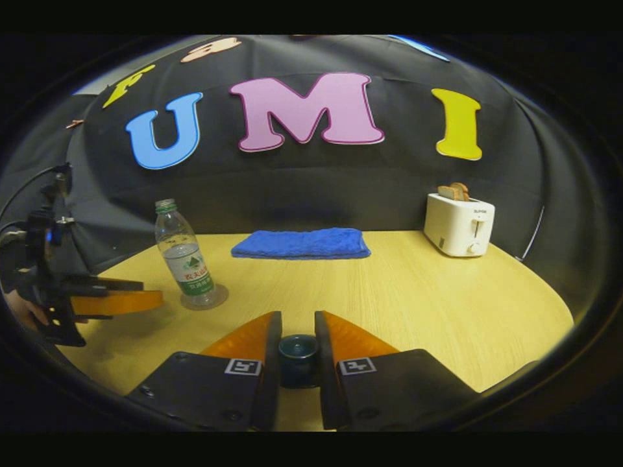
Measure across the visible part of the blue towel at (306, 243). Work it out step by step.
True size: about 35.5 cm
Edges: (236, 245), (364, 242)
Size in the image = sqrt((364 - 236)^2 + (245 - 242)^2) = 128 px
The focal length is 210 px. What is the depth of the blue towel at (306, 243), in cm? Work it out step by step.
Depth = focal length * true size / size in the image = 210 * 35.5 / 128 = 58.2 cm
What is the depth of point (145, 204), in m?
0.658
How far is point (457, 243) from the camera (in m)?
0.385
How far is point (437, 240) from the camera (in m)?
0.475
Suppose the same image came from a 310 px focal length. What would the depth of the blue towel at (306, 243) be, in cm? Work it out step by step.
Depth = focal length * true size / size in the image = 310 * 35.5 / 128 = 86.0 cm
